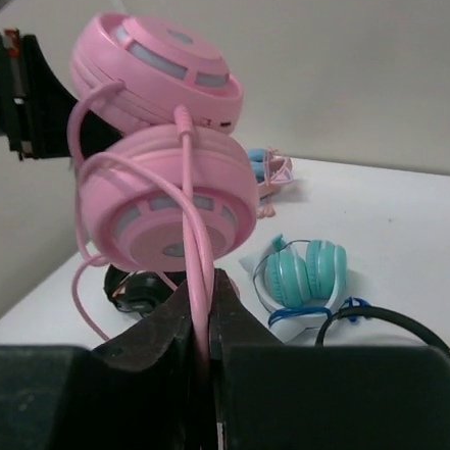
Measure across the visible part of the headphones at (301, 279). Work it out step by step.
Real size ≈ 13.4 cm
Edge pixels: (259, 299), (346, 259)
Size in the image = √((346 − 259)² + (299 − 259)²) = 96 px
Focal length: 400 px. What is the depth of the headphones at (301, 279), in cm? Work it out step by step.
Depth = focal length × real size / size in the image = 400 × 13.4 / 96 = 55.8 cm
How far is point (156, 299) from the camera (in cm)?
62.9
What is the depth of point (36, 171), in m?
0.844
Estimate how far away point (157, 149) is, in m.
0.222
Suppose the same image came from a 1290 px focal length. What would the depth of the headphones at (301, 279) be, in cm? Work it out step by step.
Depth = focal length × real size / size in the image = 1290 × 13.4 / 96 = 180.1 cm
